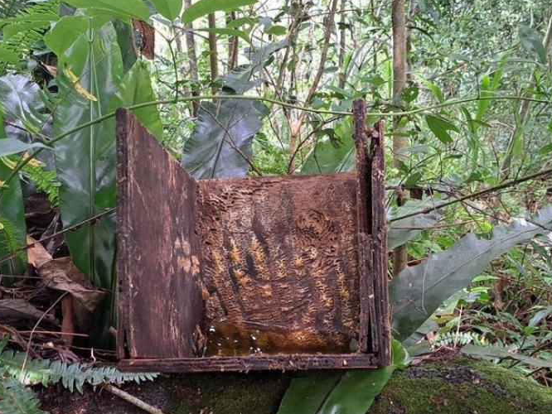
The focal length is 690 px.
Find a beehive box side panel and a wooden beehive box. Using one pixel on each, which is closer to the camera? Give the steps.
Beehive box side panel: pixel (157, 250), depth ≈ 90.8 cm
Wooden beehive box: pixel (251, 264), depth ≈ 114.5 cm
Depths: 90.8 < 114.5
Closer: beehive box side panel
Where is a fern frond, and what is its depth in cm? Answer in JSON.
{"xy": [62, 371], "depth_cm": 81.5}
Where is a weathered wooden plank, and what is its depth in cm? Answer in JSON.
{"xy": [254, 363], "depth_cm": 77.4}
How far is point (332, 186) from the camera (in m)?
1.138
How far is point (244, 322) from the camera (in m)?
1.116
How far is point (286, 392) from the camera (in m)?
0.859
